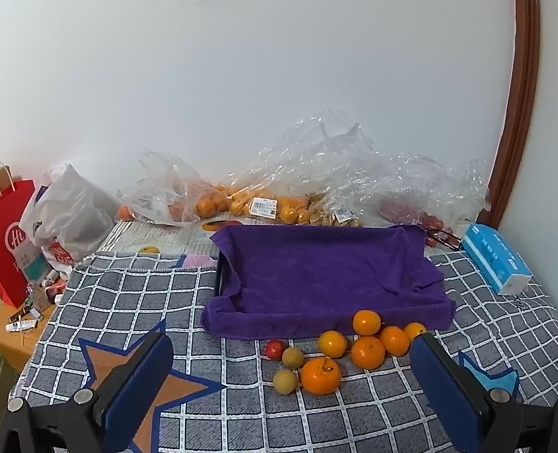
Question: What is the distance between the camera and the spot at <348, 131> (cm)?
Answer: 59.9

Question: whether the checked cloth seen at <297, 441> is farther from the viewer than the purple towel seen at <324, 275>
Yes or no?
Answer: No.

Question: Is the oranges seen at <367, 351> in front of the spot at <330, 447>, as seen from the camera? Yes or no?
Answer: No.

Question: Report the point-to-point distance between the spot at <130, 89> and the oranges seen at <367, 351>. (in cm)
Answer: 67.4

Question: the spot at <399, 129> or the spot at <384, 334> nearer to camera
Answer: spot at <384, 334>

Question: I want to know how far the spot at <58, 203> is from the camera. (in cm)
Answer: 47.5

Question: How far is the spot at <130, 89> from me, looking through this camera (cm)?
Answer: 52.6

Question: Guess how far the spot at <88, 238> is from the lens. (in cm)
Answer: 56.0

